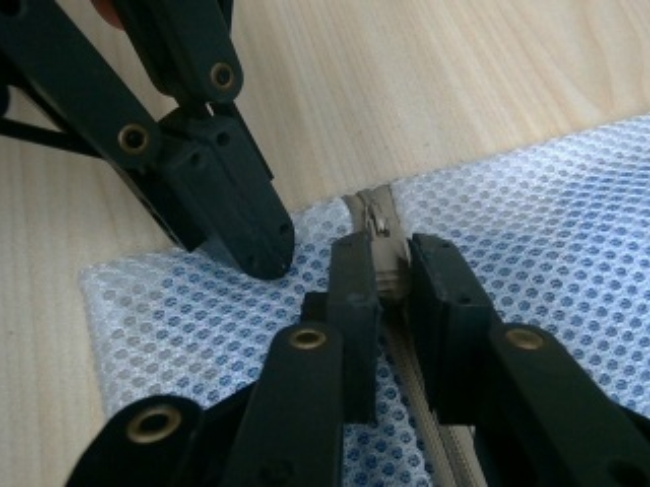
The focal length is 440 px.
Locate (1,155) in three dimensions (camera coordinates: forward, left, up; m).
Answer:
(0.141, 0.099, 0.027)

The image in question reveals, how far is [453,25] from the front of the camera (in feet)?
0.528

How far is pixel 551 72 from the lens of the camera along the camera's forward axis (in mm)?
155

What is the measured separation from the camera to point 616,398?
9.2 cm

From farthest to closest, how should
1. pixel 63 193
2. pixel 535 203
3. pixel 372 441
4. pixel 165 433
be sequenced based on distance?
pixel 63 193 → pixel 535 203 → pixel 372 441 → pixel 165 433

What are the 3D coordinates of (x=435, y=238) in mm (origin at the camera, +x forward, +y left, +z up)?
(96, -24, 1)

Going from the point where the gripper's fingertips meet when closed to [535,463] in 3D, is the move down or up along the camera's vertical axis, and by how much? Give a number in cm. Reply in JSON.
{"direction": "down", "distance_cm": 2.0}

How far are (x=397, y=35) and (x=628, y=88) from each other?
0.285 feet

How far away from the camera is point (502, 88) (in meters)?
0.152

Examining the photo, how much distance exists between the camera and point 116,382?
0.095m

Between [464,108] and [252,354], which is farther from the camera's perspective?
[464,108]

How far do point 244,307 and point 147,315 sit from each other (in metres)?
0.021

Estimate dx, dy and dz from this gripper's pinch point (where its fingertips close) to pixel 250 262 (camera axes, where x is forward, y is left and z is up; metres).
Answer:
(0.004, 0.035, 0.001)

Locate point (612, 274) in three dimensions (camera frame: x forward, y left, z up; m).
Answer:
(0.102, -0.070, -0.008)

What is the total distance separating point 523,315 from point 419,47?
0.345 ft

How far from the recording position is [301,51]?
15.6cm

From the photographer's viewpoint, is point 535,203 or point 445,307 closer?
point 445,307

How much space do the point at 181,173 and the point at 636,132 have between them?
139mm

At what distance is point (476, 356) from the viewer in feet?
0.236

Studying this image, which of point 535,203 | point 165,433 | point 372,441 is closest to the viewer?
point 165,433

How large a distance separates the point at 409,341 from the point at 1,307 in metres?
0.111

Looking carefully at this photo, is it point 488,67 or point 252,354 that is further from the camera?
point 488,67

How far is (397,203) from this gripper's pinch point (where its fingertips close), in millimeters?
19

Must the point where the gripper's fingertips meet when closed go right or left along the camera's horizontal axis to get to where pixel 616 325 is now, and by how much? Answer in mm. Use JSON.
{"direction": "right", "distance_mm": 51}

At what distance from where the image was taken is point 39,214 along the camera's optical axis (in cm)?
13.5

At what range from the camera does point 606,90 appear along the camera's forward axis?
153 mm

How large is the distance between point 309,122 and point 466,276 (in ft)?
0.284
